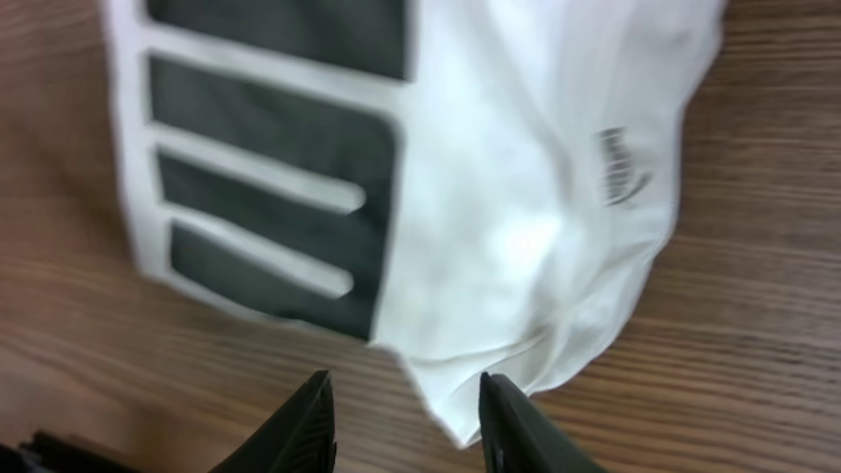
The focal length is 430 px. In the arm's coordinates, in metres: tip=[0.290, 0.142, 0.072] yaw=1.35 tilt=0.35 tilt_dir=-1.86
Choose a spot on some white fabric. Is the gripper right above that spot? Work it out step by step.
White fabric: pixel (521, 255)
Where the gripper would land: (489, 249)
Offset right in the image ≈ 0.012 m
Offset up in the image ≈ 0.000 m
Image right, in the arm's axes = (cos(yaw), sin(yaw)) = (cos(1.35), sin(1.35)) = (0.219, 0.976)
Image up, in the arm's axes = (-sin(yaw), cos(yaw)) = (-0.976, 0.219)
Move = offset right · image right + offset up · image up = 0.012 · (0.219, 0.976) + 0.000 · (-0.976, 0.219) = (0.003, 0.012) m
New position = tip + move = (0.290, 0.142) + (0.003, 0.012) = (0.293, 0.154) m
Distance to move = √(0.003² + 0.012²) = 0.012 m
Lined up (within 0.02 m)? 0.012 < 0.02, so yes
